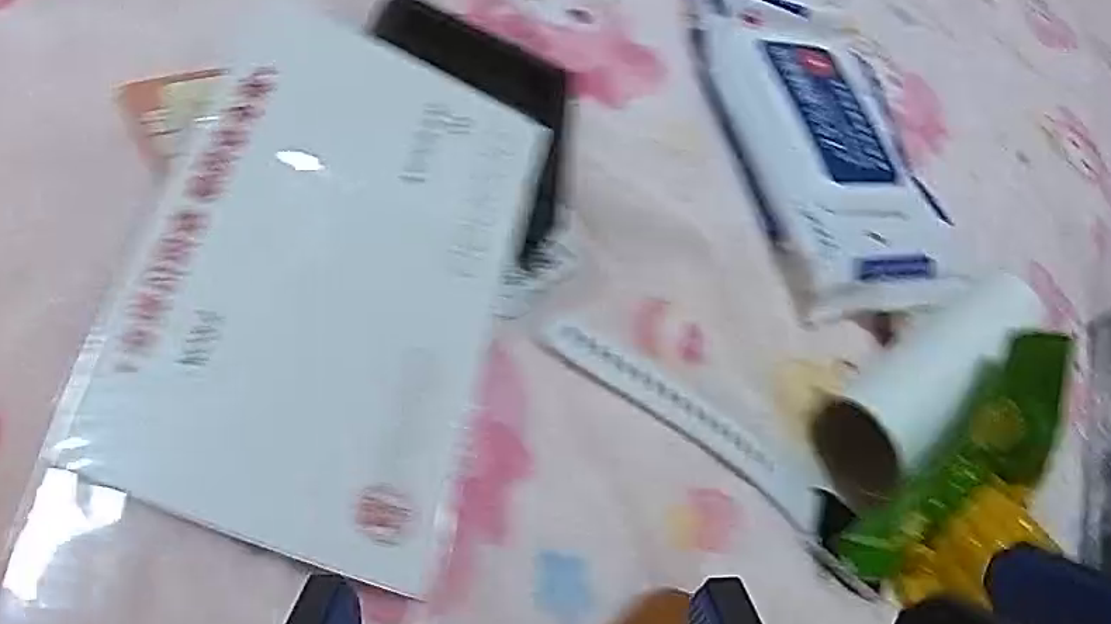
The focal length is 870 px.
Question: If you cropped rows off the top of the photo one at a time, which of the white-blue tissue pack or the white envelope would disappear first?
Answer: The white-blue tissue pack

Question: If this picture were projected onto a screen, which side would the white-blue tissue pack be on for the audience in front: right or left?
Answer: Right

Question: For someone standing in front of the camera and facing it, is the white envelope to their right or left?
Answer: Right

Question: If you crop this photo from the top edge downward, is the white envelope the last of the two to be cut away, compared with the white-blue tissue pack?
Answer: Yes

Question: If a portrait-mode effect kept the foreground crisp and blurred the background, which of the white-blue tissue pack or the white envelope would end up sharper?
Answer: The white envelope

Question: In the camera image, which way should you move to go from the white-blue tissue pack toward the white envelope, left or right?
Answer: Left

